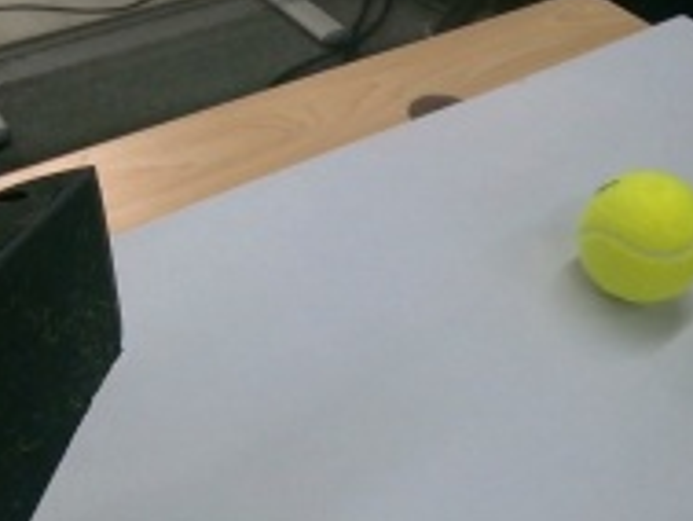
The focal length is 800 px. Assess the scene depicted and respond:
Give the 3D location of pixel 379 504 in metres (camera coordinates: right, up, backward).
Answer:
(0.013, -0.096, -0.311)

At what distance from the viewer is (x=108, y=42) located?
1.826 metres

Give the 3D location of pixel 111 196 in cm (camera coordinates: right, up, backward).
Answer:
(-13.5, 3.7, -46.8)

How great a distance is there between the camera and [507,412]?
13.71 inches

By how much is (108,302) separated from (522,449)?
270mm

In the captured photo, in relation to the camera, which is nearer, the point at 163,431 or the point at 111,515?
the point at 111,515

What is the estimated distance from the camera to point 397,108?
55.6 cm

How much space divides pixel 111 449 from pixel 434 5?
1.937m

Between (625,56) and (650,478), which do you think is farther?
(625,56)

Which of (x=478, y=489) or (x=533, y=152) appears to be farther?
(x=533, y=152)

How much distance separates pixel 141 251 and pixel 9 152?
4.045 ft

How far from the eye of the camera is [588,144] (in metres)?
0.507

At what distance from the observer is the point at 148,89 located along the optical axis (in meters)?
1.700

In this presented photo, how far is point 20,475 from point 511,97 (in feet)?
1.651

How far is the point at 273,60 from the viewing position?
182.5 centimetres

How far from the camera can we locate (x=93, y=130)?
157.8cm

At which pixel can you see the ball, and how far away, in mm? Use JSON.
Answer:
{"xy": [643, 236], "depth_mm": 363}

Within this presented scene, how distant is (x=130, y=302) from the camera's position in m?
0.379
